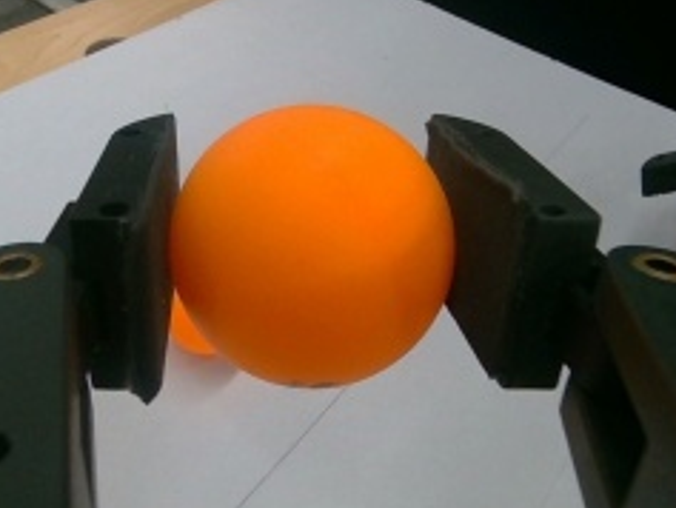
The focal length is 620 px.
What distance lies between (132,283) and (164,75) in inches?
15.29

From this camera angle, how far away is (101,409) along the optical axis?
26.0 cm

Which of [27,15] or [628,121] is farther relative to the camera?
[27,15]

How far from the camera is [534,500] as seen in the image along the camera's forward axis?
0.275 meters

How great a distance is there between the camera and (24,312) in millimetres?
65

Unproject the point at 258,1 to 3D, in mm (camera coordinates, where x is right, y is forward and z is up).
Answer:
(-71, 527, 222)

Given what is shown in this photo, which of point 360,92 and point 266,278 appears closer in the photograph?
point 266,278

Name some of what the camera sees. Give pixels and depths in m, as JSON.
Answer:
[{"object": "ball", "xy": [309, 246], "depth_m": 0.087}]

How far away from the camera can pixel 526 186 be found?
8.9 cm

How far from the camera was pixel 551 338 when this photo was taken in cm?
9.1

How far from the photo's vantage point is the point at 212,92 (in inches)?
16.78

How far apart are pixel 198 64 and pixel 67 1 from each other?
1.556 m

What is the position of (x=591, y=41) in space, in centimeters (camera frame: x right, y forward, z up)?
(42.7, 109.0, 36.3)

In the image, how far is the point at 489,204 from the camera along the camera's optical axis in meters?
0.094

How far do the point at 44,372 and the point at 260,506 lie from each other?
8.28 inches

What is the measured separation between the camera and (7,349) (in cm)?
6.0

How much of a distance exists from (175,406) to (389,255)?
205 millimetres

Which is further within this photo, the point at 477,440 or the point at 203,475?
the point at 477,440
